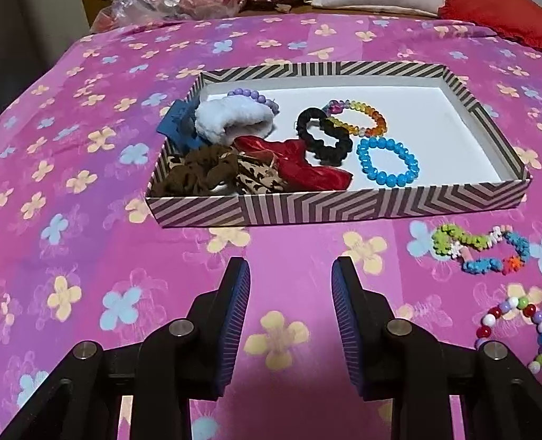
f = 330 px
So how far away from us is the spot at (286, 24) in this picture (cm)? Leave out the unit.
59.8
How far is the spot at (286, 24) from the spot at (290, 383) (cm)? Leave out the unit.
66.1
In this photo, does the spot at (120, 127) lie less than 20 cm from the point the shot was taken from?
No.
